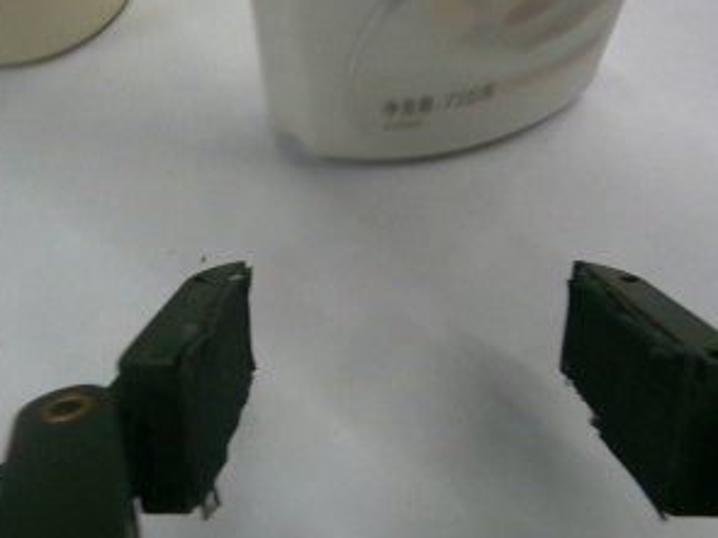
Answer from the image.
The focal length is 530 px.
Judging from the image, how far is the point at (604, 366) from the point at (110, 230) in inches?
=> 5.1in
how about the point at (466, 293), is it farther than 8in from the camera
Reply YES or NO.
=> NO
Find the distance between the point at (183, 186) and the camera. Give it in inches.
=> 6.1in
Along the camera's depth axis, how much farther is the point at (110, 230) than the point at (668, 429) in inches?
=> 3.2in
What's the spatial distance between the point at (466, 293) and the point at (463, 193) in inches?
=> 1.2in
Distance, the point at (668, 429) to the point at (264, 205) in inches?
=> 4.5in
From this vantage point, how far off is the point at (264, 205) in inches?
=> 6.0in
